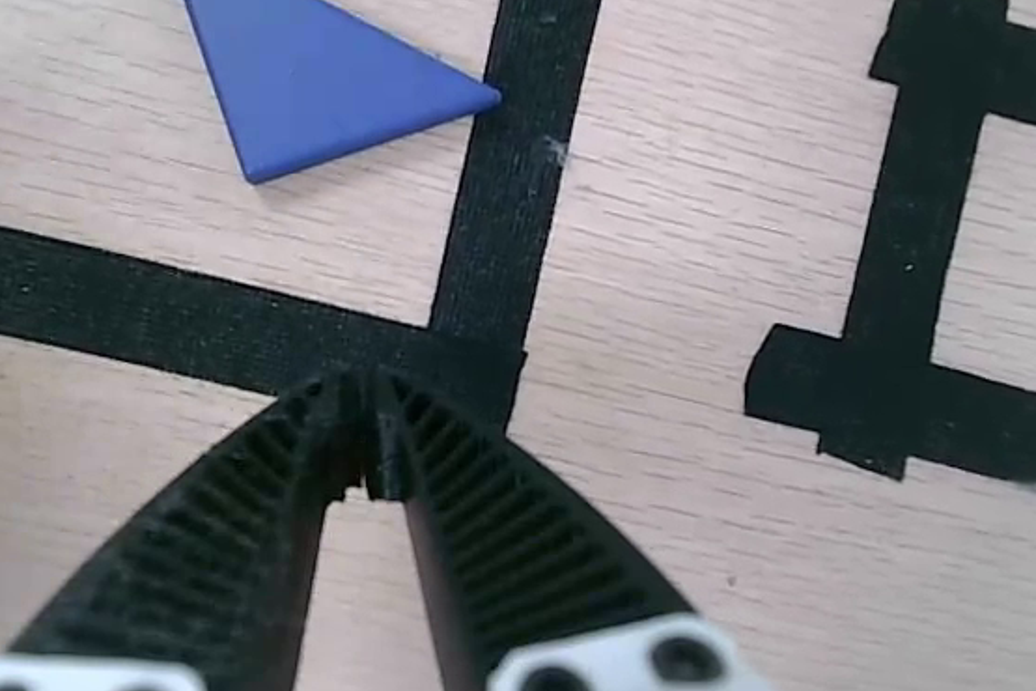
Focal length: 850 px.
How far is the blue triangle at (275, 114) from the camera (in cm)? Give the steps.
Physical size: about 3.3 cm
Edges: (244, 175), (333, 4)
Apparent size = sqrt((333 - 244)^2 + (175 - 4)^2) = 193 px
Depth = focal length * physical size / apparent size = 850 * 3.3 / 193 = 14.5 cm
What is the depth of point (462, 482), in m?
0.104
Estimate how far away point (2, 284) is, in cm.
15.1
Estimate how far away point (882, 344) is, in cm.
16.5
